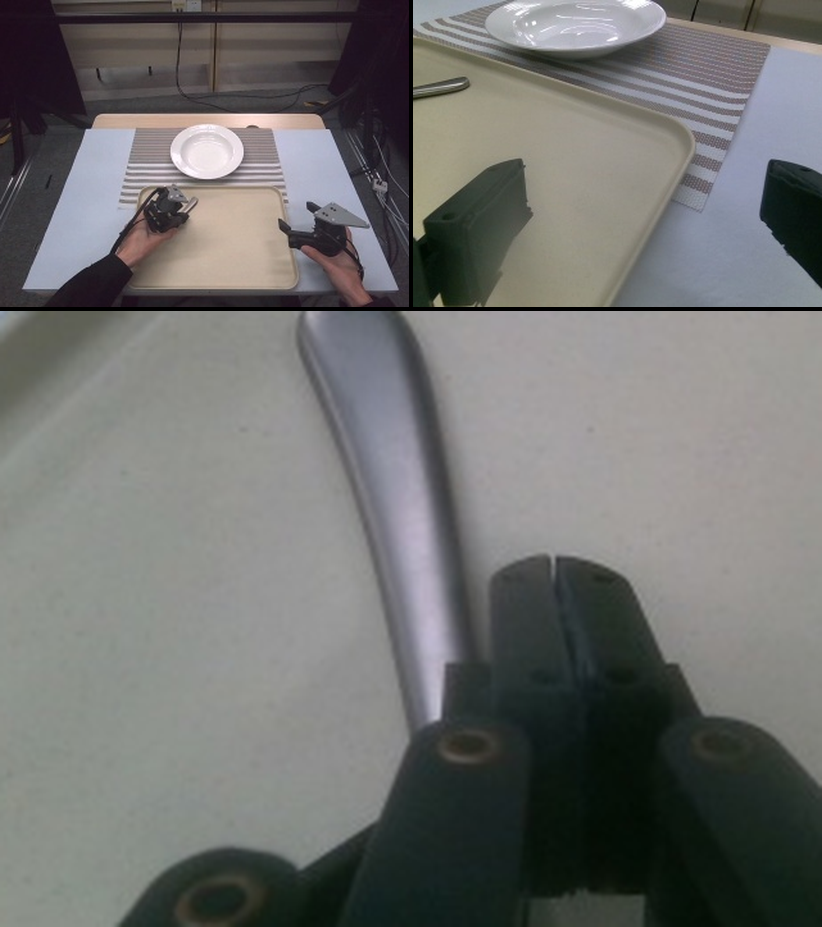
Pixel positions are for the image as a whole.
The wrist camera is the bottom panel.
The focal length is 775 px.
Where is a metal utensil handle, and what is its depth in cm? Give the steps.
Position in the image: (390, 451)
Edges: (361, 512), (450, 486)
Size in the image = sqrt((450 - 361)^2 + (512 - 486)^2) = 93 px
Physical size ≈ 1.4 cm
Distance from the camera = focal length * physical size / size in the image = 775 * 1.4 / 93 = 11.7 cm
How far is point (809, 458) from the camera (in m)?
0.12
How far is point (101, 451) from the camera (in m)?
0.12
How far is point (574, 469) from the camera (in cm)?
12.4
